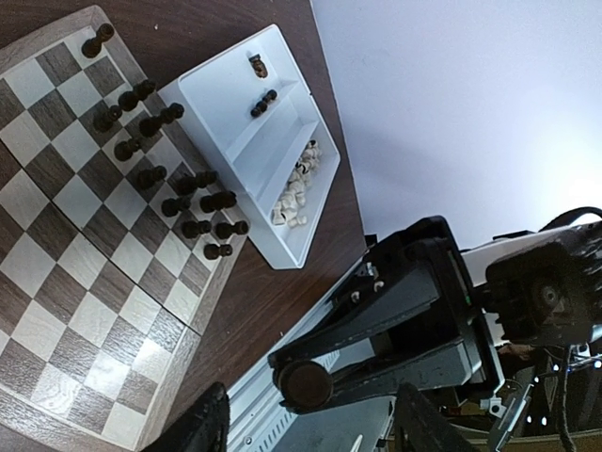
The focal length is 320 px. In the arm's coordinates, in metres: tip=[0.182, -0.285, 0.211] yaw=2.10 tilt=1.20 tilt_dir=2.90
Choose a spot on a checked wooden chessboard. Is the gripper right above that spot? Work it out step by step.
Checked wooden chessboard: at (109, 298)
Spot straight below the gripper: (91, 347)
Gap right in the image ≈ 0.012 m
Gap up in the image ≈ 0.037 m
Image right, in the arm's axes = (cos(yaw), sin(yaw)) = (cos(2.10), sin(2.10)) = (-0.505, 0.863)
Image up, in the arm's axes = (-sin(yaw), cos(yaw)) = (-0.863, -0.505)
Move = gap right × image right + gap up × image up = 0.012 × (-0.505, 0.863) + 0.037 × (-0.863, -0.505) = (-0.038, -0.008) m
Goal = tip + move = (0.182, -0.285) + (-0.038, -0.008) = (0.144, -0.293) m
Distance to move = √((-0.038)² + (-0.008)²) = 0.039 m
Lined up (within 0.02 m)? 0.039 ≥ 0.02, so no
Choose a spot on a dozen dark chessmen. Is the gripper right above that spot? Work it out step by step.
Dozen dark chessmen: at (224, 200)
Spot straight below the gripper: (91, 347)
Gap right in the image ≈ 0.096 m
Gap up in the image ≈ 0.138 m
Image right, in the arm's axes = (cos(yaw), sin(yaw)) = (cos(2.10), sin(2.10)) = (-0.505, 0.863)
Image up, in the arm's axes = (-sin(yaw), cos(yaw)) = (-0.863, -0.505)
Move = gap right × image right + gap up × image up = 0.096 × (-0.505, 0.863) + 0.138 × (-0.863, -0.505) = (-0.168, 0.013) m
Goal = tip + move = (0.182, -0.285) + (-0.168, 0.013) = (0.014, -0.272) m
Distance to move = √((-0.168)² + 0.013²) = 0.169 m
Lined up (within 0.02 m)? 0.169 ≥ 0.02, so no
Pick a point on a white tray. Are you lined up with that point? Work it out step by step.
White tray: at (254, 153)
Spot straight below the gripper: (91, 347)
Gap right in the image ≈ 0.182 m
Gap up in the image ≈ 0.250 m
Image right, in the arm's axes = (cos(yaw), sin(yaw)) = (cos(2.10), sin(2.10)) = (-0.505, 0.863)
Image up, in the arm's axes = (-sin(yaw), cos(yaw)) = (-0.863, -0.505)
Move = gap right × image right + gap up × image up = 0.182 × (-0.505, 0.863) + 0.250 × (-0.863, -0.505) = (-0.308, 0.031) m
Goal = tip + move = (0.182, -0.285) + (-0.308, 0.031) = (-0.126, -0.254) m
Distance to move = √((-0.308)² + 0.031²) = 0.310 m
Lined up (within 0.02 m)? 0.310 ≥ 0.02, so no
